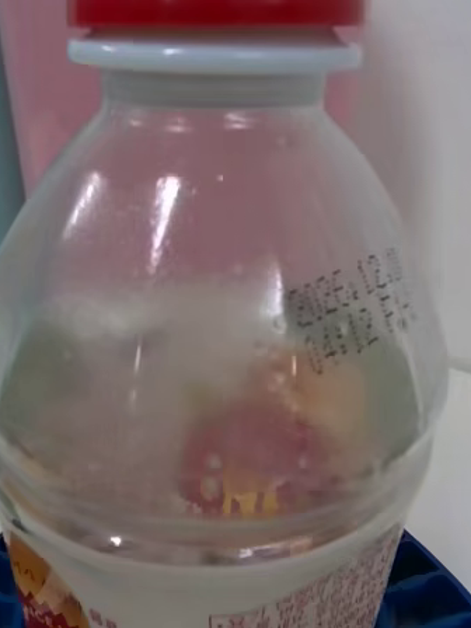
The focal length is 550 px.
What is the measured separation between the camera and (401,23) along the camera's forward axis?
291 millimetres

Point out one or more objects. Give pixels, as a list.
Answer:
- bottle (201, 376)

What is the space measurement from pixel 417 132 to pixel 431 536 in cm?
20.7

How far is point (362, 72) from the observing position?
308 mm

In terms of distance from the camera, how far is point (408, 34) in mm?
292

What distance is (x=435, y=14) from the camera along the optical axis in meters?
0.28

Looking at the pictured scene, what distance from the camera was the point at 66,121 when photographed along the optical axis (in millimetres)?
198

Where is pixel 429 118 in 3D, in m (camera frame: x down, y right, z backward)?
(-0.103, 0.102, -0.303)

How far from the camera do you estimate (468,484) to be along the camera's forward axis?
25.8 centimetres

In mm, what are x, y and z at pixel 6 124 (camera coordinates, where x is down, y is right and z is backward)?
(-97, -116, -275)

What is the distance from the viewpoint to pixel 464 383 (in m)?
0.33

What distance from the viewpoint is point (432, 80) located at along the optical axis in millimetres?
295
